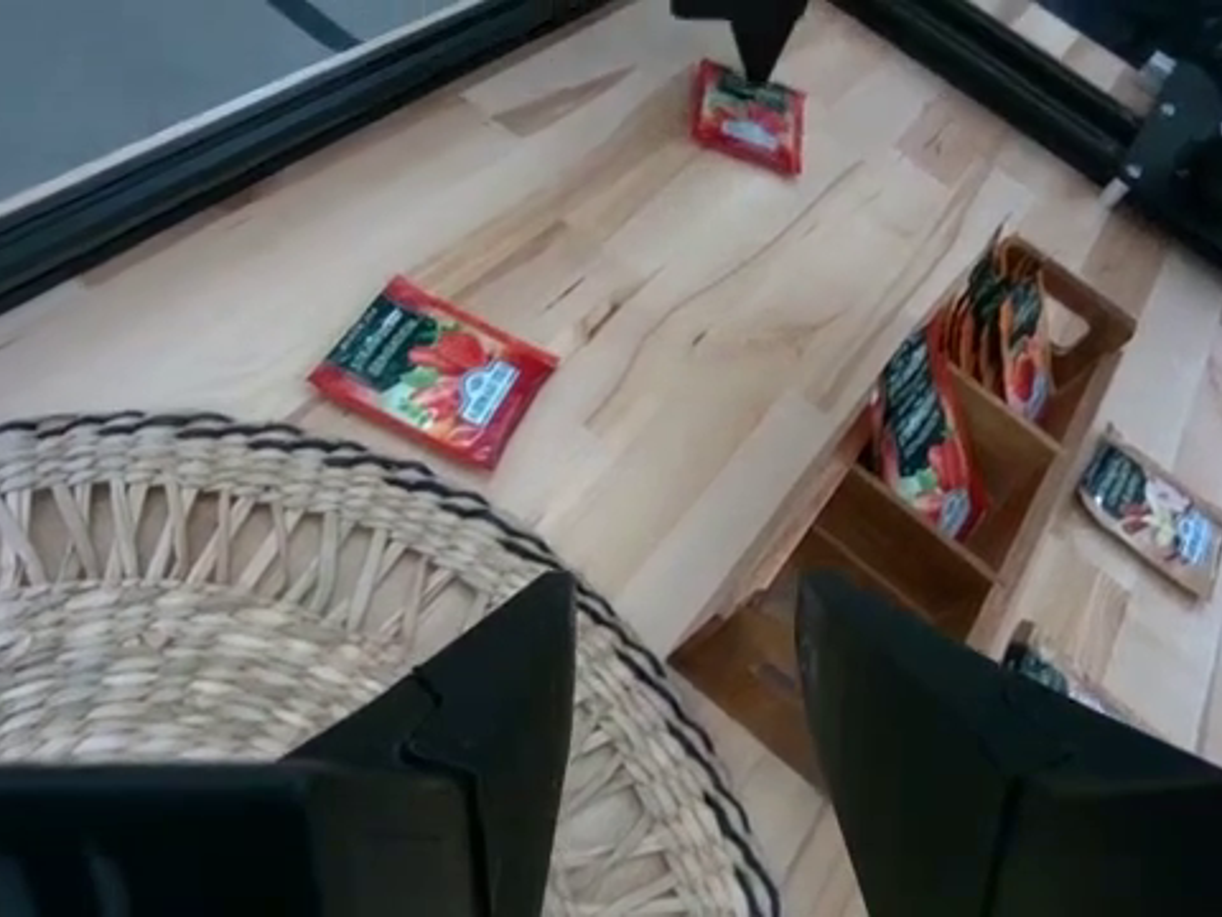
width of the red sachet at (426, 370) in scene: 7.4 centimetres
